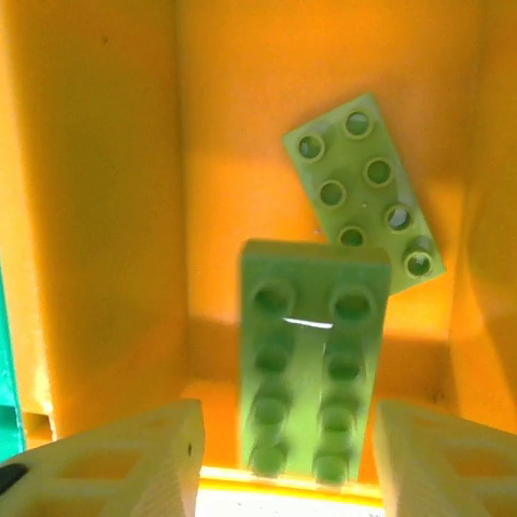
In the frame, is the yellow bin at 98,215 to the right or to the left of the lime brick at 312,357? Left
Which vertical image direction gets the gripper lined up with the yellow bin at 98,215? Up
